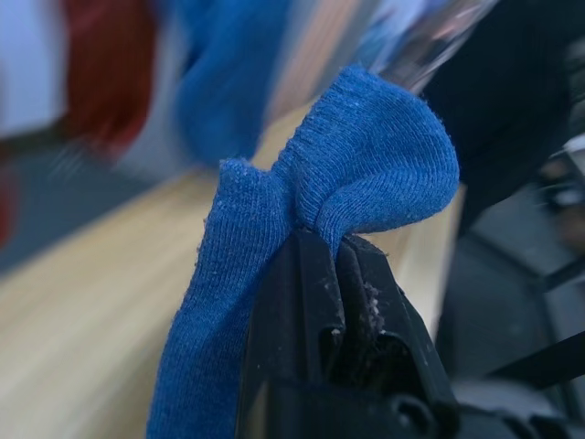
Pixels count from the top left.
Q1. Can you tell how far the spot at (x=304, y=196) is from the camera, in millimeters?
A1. 94 millimetres

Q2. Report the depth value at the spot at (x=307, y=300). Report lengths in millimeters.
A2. 63 millimetres

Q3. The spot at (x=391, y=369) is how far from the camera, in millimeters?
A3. 61 millimetres

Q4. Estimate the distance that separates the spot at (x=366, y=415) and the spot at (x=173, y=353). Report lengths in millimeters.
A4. 55 millimetres

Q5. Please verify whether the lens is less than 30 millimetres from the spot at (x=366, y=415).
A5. no

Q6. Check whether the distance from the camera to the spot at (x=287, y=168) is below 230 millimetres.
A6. yes

